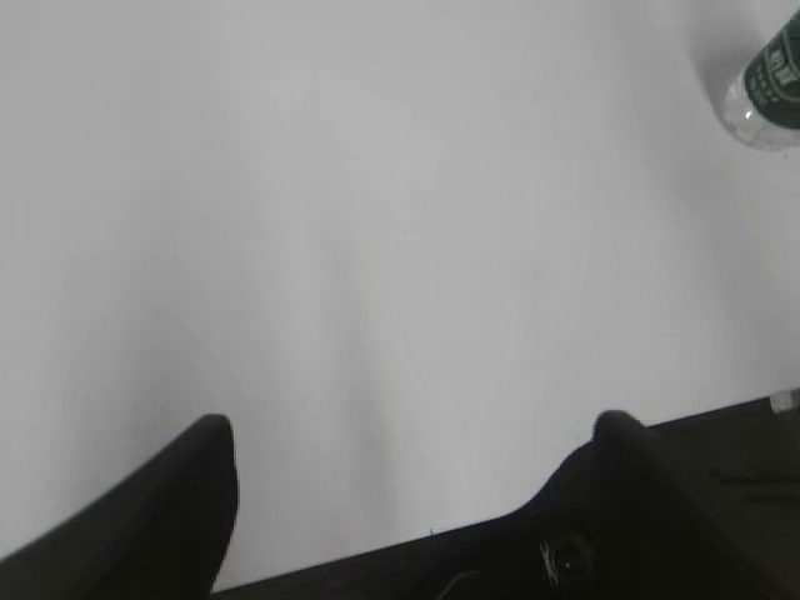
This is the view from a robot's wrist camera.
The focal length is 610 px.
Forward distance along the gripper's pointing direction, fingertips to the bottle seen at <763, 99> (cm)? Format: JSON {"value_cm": 26.5}
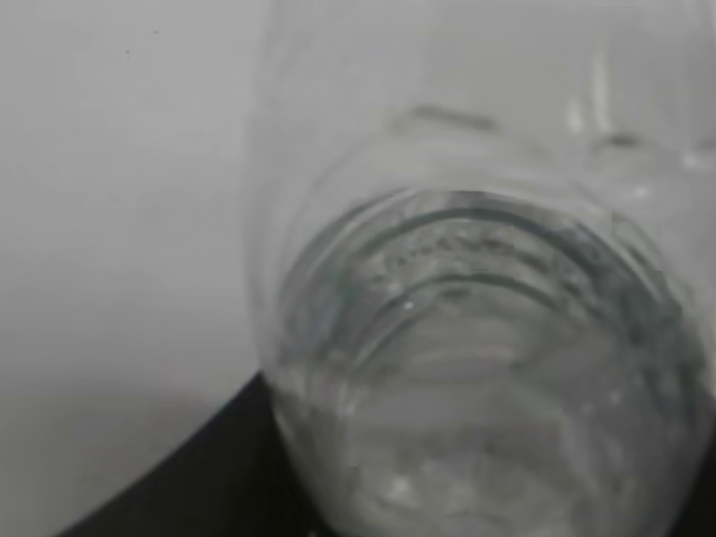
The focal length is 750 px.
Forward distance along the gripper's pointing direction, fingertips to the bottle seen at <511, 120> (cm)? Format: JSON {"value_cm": 18.5}
